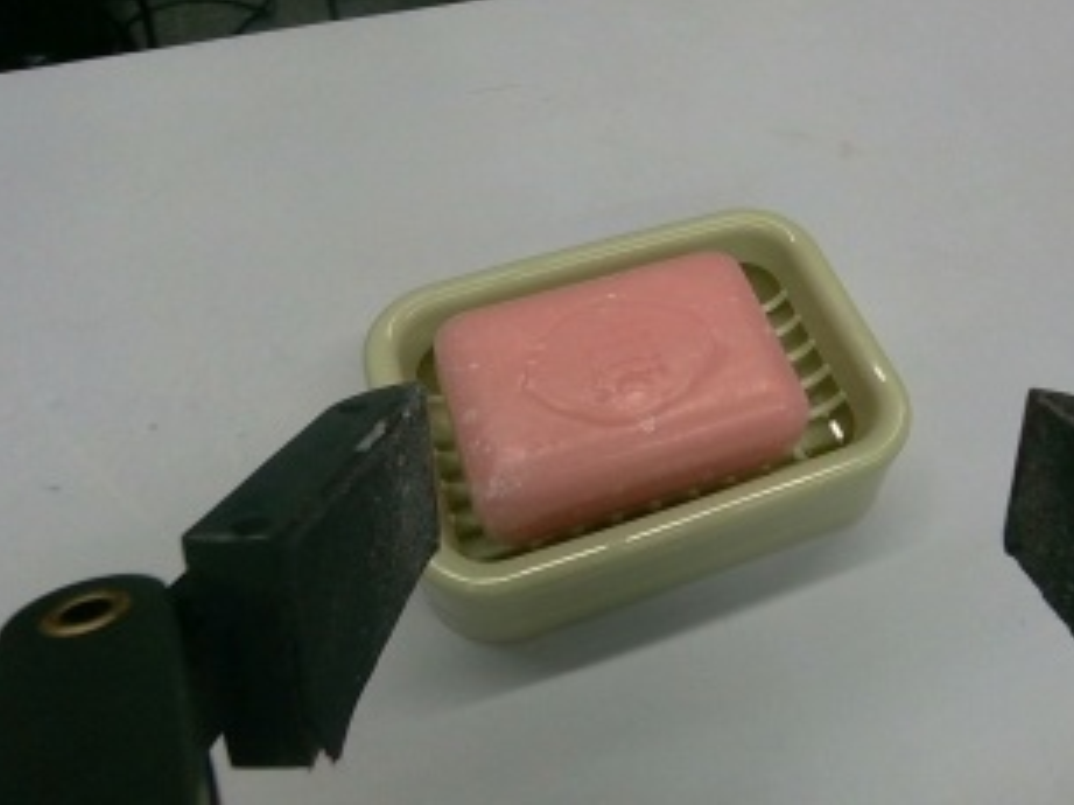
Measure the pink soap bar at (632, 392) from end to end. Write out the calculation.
Physical size ≈ 7.4 cm
Edge pixels: (459, 438), (780, 353)
Apparent size = √((780 − 459)² + (438 − 353)²) = 332 px
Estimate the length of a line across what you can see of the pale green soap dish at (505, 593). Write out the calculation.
Physical size ≈ 9.0 cm
Edge pixels: (594, 243), (691, 579)
Apparent size = √((691 − 594)² + (579 − 243)²) = 350 px
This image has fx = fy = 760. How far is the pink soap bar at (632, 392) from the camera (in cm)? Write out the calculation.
Depth = focal length × physical size ÷ apparent size = 760 × 7.4 ÷ 332 = 16.9 cm
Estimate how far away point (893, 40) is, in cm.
30.4
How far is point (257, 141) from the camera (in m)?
0.260
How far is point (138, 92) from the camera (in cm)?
26.9
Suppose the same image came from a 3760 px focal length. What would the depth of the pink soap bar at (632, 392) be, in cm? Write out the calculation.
Depth = focal length × physical size ÷ apparent size = 3760 × 7.4 ÷ 332 = 83.8 cm
